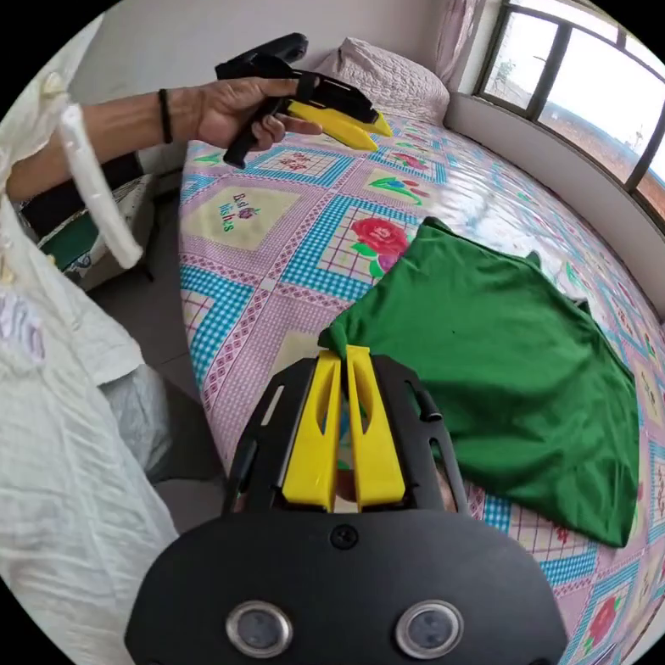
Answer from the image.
From where this photo was taken, how far away is the spot at pixel (329, 217)?

15.1 inches.

How much larger is the depth of the bed cover seen at (248, 223) than that of the spot at pixel (215, 335)?

4.5 inches.

Could you estimate how far the spot at pixel (267, 168) is from the camera?

19.8 inches.

